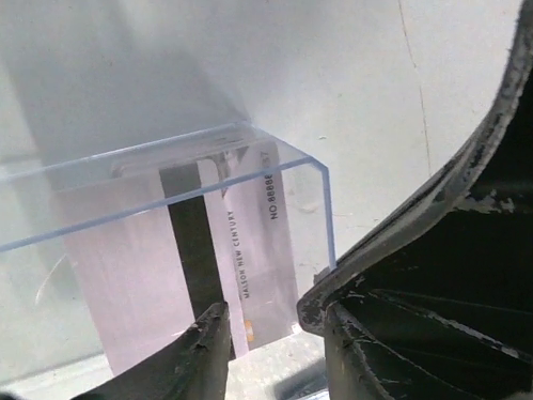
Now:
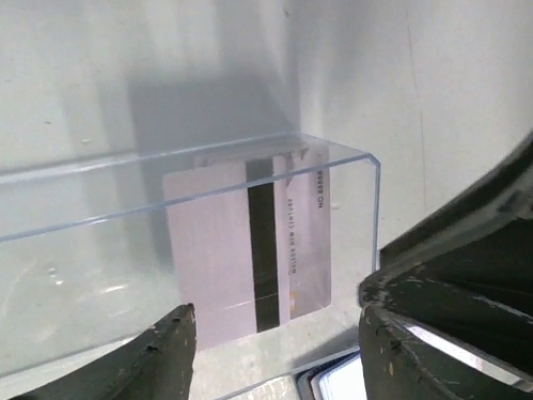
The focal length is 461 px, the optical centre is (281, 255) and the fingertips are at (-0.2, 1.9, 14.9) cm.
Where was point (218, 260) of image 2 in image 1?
[142, 288]
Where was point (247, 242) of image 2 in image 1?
[177, 266]
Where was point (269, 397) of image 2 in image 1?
out of view
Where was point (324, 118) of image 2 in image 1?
[283, 101]
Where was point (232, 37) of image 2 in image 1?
[147, 6]
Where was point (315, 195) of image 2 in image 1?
[265, 203]
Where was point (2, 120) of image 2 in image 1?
out of view
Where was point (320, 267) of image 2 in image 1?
[283, 289]
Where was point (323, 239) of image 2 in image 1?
[281, 256]
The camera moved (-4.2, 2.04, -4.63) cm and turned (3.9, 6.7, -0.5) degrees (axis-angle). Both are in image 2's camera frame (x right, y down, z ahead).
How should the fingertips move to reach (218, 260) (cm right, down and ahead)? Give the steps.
Match in image 1: (142, 288)
Lens distortion: small
With the camera's turn undone = (142, 288) rotated by (-3.9, -6.7, 0.5) degrees = (79, 320)
Shift in x = 79 - 218 = -139 px
Pixels from centre = 79 - 281 = -202 px
Depth = (focal length · move right - pixels from centre · move ahead) / shift = (461 · (-4.2) - (-202) · (-4.63)) / (-139) = (-1936.2 - 935.26) / (-139) = -2871.46 / (-139) = 20.7 cm
Right of the camera = (x - centre x) · depth / focal length = (218 - 281) · 20.7 / 461 = -2.8 cm
Down from the camera = (y - centre y) · depth / focal length = (260 - 255) · 20.7 / 461 = 0.2 cm
From the fingertips = (right, down, depth) - fingertips = (-2.8, 0.2, 20.7) - (-0.2, 1.9, 14.9) = (-2.6, -1.7, 5.8) cm
Between the fingers? no
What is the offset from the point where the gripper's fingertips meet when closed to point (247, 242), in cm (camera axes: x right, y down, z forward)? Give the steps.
Match in image 1: (177, 266)
Lens distortion: small
With the camera's turn undone = (177, 266) rotated by (-3.9, -6.7, 0.5) degrees = (118, 297)
Shift in x = 118 - 247 = -129 px
Pixels from centre = 118 - 281 = -163 px
Depth = (focal length · move right - pixels from centre · move ahead) / shift = (461 · (-4.2) - (-163) · (-4.63)) / (-129) = (-1936.2 - 754.69) / (-129) = -2690.89 / (-129) = 20.9 cm
Right of the camera = (x - centre x) · depth / focal length = (247 - 281) · 20.9 / 461 = -1.5 cm
Down from the camera = (y - centre y) · depth / focal length = (242 - 255) · 20.9 / 461 = -0.6 cm
From the fingertips = (right, down, depth) - fingertips = (-1.5, -0.6, 20.9) - (-0.2, 1.9, 14.9) = (-1.3, -2.5, 6.0) cm
Between the fingers? no
